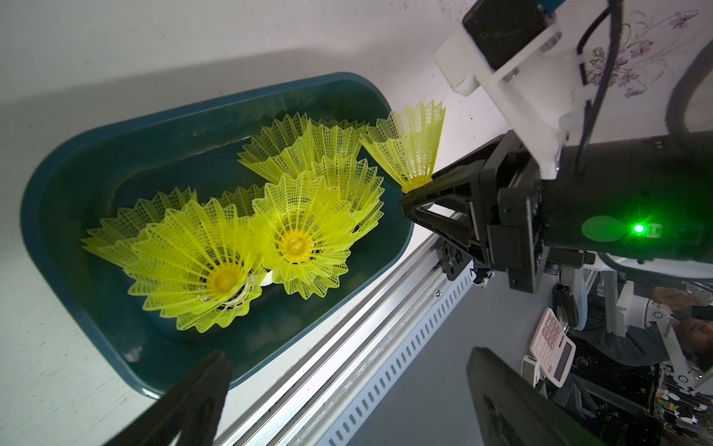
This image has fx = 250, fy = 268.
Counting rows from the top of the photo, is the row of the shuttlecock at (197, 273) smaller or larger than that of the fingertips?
smaller

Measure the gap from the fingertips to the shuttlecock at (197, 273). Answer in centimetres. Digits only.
12.3

